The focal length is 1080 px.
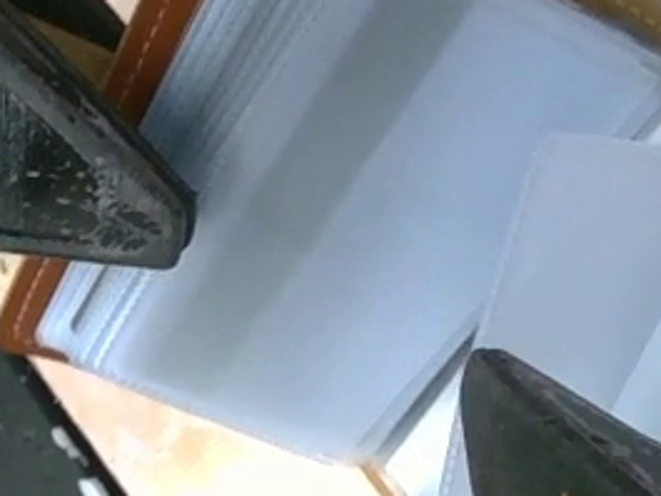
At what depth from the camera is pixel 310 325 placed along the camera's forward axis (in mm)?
178

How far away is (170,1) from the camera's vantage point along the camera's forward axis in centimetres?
15.3

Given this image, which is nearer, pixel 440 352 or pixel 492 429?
pixel 492 429

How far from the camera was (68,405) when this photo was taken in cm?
29.0

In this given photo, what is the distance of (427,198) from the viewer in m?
0.168

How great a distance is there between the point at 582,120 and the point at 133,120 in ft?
0.218

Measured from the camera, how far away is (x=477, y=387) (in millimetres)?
148

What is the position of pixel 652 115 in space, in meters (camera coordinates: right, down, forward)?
(0.047, -0.020, 0.164)

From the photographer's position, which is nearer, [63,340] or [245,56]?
[245,56]

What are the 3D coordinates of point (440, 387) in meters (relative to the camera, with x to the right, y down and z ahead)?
(0.018, 0.024, 0.188)

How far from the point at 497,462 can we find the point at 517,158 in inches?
1.91

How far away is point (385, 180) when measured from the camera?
16.6cm

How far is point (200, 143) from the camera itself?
16.1cm

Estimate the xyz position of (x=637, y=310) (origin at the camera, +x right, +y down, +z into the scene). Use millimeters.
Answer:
(47, 9, 172)

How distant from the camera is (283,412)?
0.187 metres

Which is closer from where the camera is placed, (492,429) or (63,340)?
(492,429)

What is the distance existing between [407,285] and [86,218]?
0.174 feet

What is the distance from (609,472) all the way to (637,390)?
82mm

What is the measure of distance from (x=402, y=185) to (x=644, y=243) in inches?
1.43

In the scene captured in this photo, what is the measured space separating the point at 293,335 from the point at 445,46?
0.175 ft

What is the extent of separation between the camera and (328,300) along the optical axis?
0.576 ft
